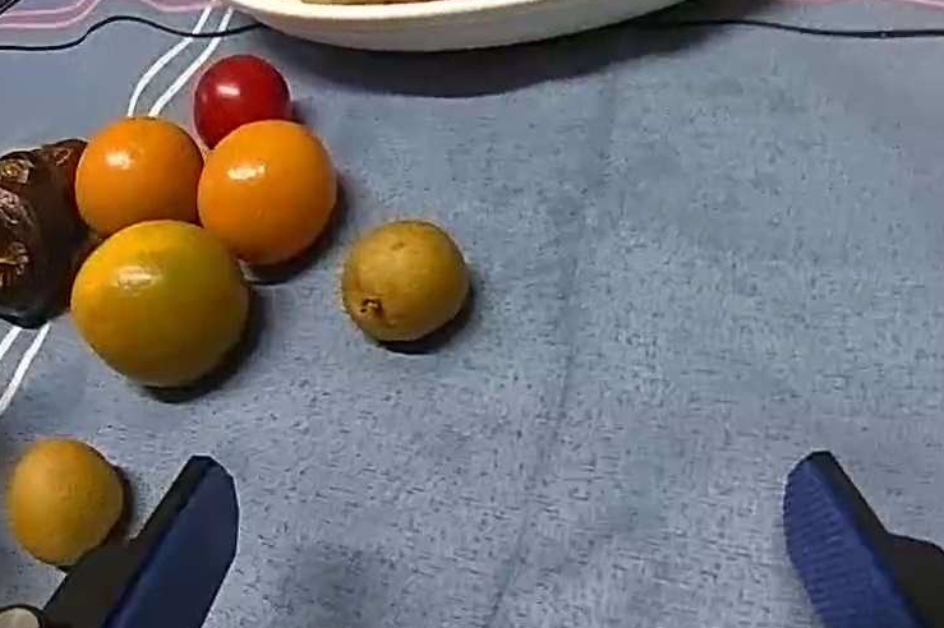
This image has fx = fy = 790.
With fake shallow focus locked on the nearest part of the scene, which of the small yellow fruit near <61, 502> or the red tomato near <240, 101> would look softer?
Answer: the red tomato
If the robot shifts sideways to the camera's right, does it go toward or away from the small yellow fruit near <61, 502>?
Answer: away from
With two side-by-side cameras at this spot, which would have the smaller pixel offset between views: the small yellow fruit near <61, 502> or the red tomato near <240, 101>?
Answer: the red tomato
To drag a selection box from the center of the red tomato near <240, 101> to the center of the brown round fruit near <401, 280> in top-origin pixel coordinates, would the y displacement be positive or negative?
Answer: positive
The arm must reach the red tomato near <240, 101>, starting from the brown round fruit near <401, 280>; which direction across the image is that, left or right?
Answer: left
